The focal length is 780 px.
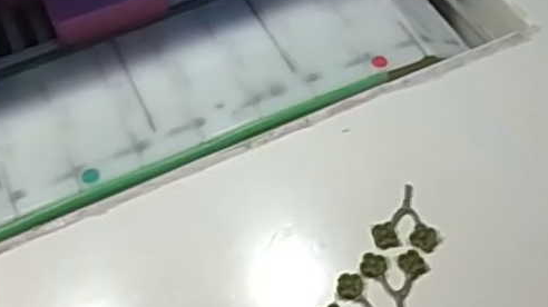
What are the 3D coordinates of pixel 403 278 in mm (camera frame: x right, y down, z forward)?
(68, 65, 407)

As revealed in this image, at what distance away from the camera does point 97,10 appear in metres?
0.530

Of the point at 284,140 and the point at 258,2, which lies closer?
the point at 284,140

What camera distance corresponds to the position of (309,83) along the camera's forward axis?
487 millimetres

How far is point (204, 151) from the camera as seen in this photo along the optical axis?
467 millimetres

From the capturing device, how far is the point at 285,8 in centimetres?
52.9

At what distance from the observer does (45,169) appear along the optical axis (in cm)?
46.3

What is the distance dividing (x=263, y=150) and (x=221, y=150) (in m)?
0.026

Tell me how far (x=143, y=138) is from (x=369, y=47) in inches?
6.16

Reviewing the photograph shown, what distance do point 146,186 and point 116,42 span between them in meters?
0.117

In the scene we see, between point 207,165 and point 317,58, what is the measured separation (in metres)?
0.101

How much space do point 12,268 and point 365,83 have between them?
0.775 feet

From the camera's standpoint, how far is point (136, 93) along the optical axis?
1.616 feet

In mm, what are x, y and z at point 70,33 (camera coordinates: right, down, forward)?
(-136, -80, 525)

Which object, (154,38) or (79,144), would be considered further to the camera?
(154,38)

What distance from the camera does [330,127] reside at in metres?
0.478

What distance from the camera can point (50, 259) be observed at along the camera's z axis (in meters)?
0.438

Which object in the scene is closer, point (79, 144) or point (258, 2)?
point (79, 144)

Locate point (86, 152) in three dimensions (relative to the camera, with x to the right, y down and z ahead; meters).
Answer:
(-0.112, 0.000, 0.468)

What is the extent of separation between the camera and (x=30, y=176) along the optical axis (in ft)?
1.514

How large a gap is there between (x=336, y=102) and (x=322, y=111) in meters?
0.011
